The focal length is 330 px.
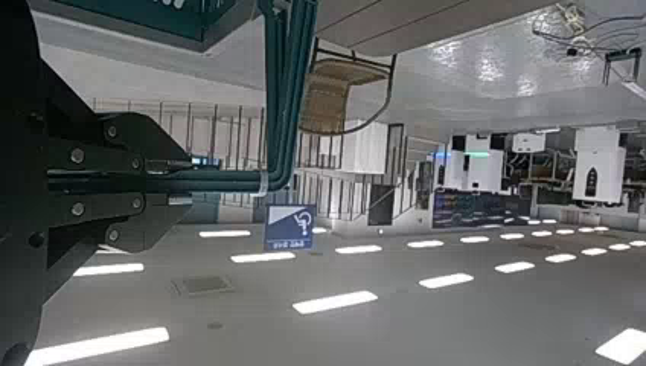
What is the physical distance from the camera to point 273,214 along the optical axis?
4018 mm

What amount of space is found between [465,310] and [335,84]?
367.0cm

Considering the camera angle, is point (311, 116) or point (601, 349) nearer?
point (311, 116)

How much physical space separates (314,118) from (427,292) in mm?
3752

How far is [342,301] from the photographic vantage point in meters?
4.35

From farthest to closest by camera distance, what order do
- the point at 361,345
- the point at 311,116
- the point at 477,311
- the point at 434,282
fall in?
the point at 434,282
the point at 477,311
the point at 361,345
the point at 311,116

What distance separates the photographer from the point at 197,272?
511.5 centimetres

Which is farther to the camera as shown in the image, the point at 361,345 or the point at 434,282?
the point at 434,282

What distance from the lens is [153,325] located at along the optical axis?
11.487 ft

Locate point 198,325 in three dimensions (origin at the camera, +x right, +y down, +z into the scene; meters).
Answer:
(-1.363, 1.500, 3.550)

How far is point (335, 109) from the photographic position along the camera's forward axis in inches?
84.18

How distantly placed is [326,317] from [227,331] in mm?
1146

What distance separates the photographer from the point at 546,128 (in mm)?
5118

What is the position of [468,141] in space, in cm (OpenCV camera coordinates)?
(272.3, -87.2, 627.1)

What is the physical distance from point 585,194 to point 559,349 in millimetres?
2483

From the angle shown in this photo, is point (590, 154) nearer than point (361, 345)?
No

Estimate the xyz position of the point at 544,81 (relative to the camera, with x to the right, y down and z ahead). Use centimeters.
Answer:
(201.1, -96.7, 300.6)

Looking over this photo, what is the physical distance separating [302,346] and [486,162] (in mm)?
4782

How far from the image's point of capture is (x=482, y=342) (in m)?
3.57

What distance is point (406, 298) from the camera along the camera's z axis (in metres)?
4.62

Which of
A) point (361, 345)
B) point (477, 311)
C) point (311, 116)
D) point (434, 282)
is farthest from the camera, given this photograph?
point (434, 282)

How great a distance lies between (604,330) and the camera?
3.94 metres

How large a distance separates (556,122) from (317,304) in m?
4.19
